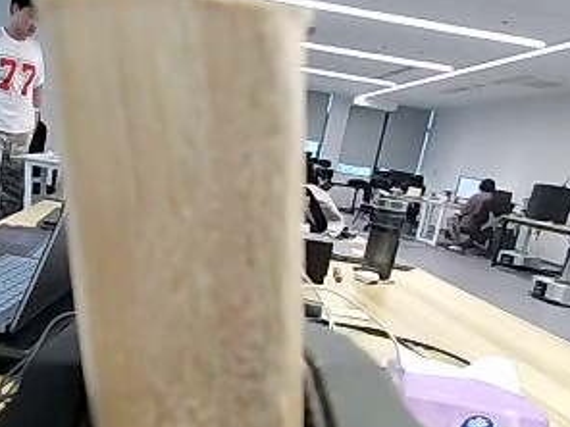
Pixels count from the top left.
distance from the surface at x=180, y=83 to the leg @ x=181, y=324? [inches] No need to be exact. Digits only.
=> 1
What is the direct line distance between the surface at x=295, y=374 and the surface at x=355, y=274? [inches] No need to be exact. Digits only.
=> 44
Measure how far the surface at x=95, y=366 and the surface at x=4, y=322 are from each other. [inches] No need to be exact. Digits only.
=> 19
